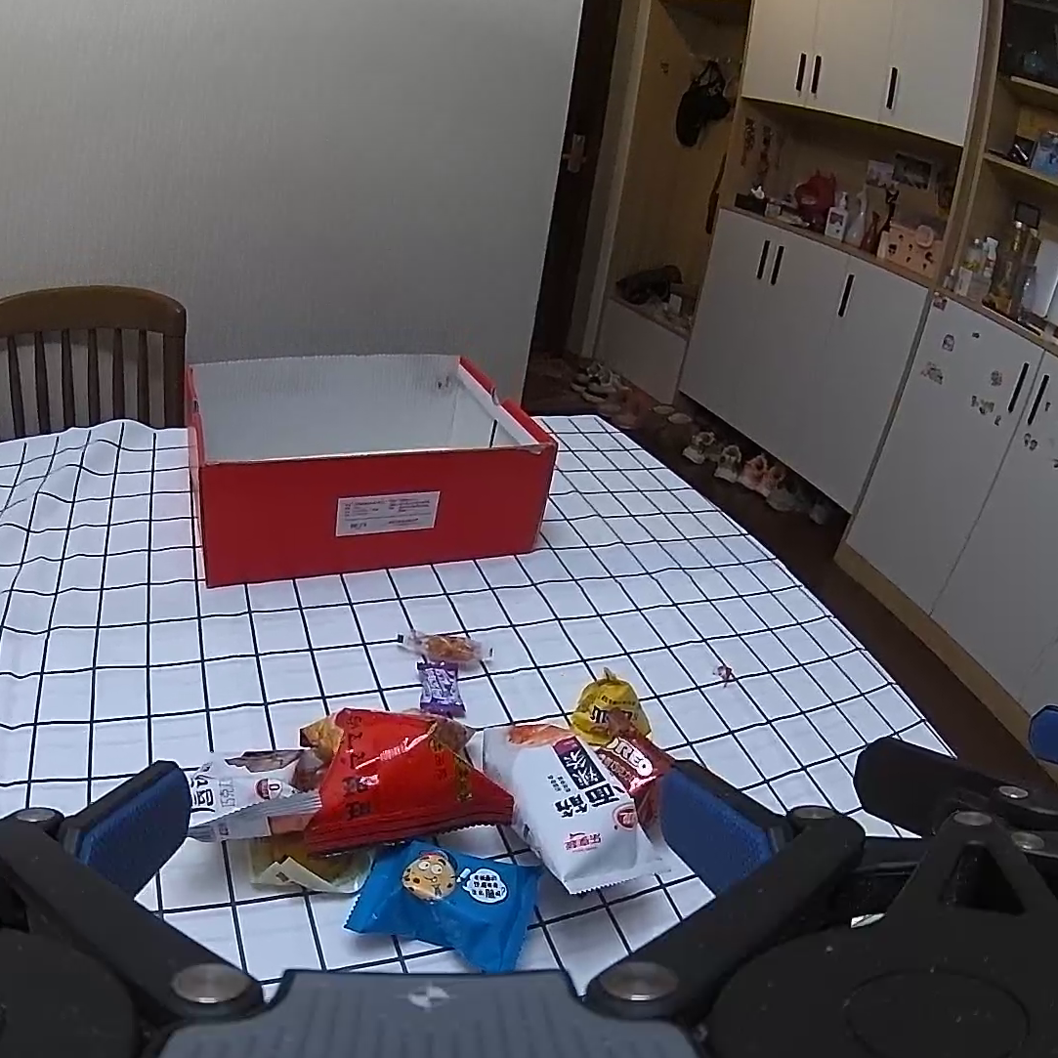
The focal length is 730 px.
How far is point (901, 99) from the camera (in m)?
1.456
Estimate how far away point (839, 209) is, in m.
2.111
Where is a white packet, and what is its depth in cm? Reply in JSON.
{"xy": [577, 817], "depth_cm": 33.1}
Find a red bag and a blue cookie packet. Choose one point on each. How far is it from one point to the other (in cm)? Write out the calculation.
Red bag: pixel (398, 781), depth ≈ 34.5 cm
Blue cookie packet: pixel (425, 891), depth ≈ 31.8 cm
Gap in the image plane ≈ 4.9 cm
Depth gap = 34.5 - 31.8 = 2.7 cm
Distance = √(gap in the image plane² + depth gap²) = √(4.9² + 2.7²) = 5.6 cm
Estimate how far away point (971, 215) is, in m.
1.432
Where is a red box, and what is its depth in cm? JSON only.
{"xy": [322, 463], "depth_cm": 50.2}
